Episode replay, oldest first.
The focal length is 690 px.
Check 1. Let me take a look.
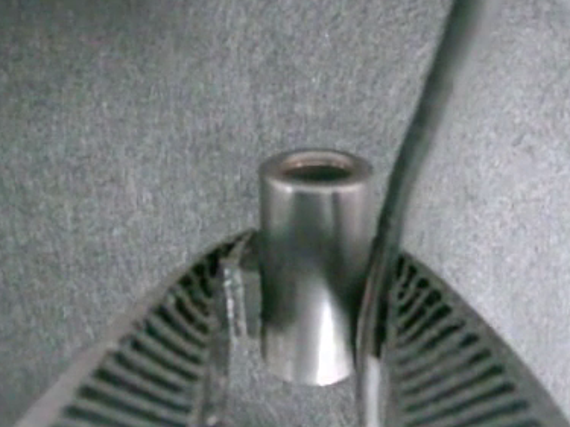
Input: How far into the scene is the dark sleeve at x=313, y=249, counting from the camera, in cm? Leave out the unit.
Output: 11.4
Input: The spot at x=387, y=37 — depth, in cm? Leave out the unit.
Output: 21.4
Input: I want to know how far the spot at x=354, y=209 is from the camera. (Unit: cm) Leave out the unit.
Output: 11.3
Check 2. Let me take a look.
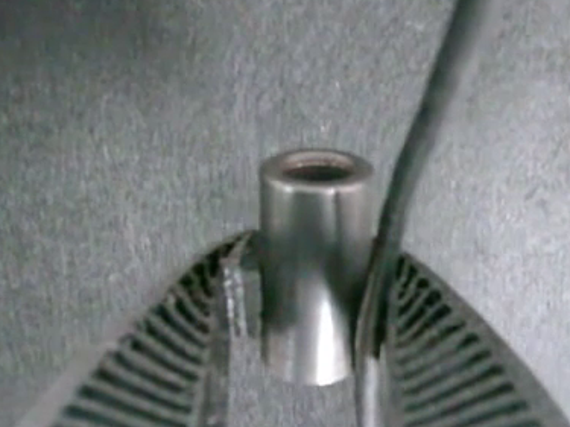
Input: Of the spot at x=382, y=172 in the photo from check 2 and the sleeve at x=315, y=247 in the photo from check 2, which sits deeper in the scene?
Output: spot at x=382, y=172 in the photo from check 2
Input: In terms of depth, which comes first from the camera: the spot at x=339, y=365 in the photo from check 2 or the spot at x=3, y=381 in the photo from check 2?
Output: spot at x=339, y=365 in the photo from check 2
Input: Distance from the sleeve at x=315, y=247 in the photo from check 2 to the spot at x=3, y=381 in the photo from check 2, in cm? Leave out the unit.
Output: 17.1
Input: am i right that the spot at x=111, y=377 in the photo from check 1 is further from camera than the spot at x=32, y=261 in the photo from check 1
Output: no
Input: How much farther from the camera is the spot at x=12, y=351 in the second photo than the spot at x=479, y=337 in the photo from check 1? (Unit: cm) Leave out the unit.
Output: 14.5
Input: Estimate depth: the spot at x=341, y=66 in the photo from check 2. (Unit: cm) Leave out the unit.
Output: 21.2
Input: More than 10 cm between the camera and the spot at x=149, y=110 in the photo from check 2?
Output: yes
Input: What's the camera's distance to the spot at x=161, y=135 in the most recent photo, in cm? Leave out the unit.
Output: 22.2
